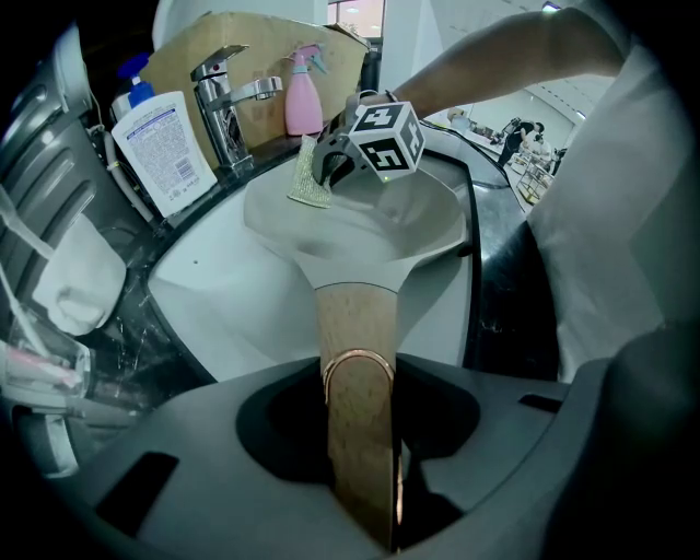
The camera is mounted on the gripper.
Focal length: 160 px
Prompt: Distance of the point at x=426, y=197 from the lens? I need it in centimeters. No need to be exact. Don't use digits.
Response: Twenty-four centimetres.

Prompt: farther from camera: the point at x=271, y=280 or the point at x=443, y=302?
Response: The point at x=271, y=280.

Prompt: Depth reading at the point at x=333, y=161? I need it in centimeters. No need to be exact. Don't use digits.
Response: Twenty-six centimetres.

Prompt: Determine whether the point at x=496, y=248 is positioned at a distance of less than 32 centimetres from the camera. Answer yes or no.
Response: Yes.

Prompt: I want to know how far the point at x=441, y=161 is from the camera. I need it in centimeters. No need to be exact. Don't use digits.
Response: Twenty-seven centimetres.

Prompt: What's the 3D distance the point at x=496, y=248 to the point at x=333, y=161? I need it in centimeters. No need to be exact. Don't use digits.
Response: Twenty-eight centimetres.

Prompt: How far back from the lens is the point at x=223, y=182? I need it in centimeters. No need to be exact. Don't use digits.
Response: Nineteen centimetres.

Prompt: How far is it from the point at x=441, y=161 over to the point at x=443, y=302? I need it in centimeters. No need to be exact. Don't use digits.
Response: Twenty-nine centimetres.

